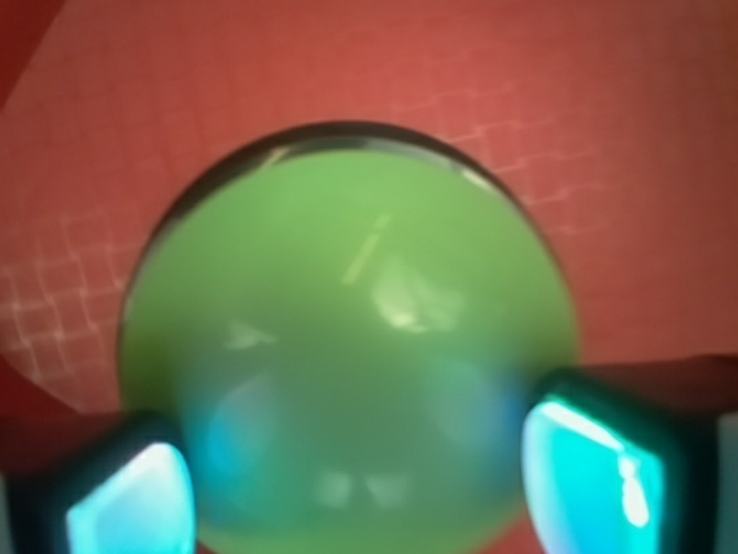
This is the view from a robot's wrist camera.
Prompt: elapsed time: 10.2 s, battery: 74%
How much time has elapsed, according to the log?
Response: 10.2 s

Prompt: Are the camera and the surface at [299, 195] less than 0.11 m apart?
Response: Yep

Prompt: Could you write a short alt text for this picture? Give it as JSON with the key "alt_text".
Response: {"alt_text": "Close-up of a shiny, round green object on a reddish surface, with glowing cyan gripper fingertips on either side."}

Prompt: what is distance of the green button @ [346, 340] to the camera
Roughly is fine.
Response: About 0.06 m

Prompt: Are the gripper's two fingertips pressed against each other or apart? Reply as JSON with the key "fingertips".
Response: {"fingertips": "apart"}

Prompt: camera to the surface at [227, 348] longer than camera to the surface at [590, 8]?
Response: Nope

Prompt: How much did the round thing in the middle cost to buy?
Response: The photo can't tell me what it cost.

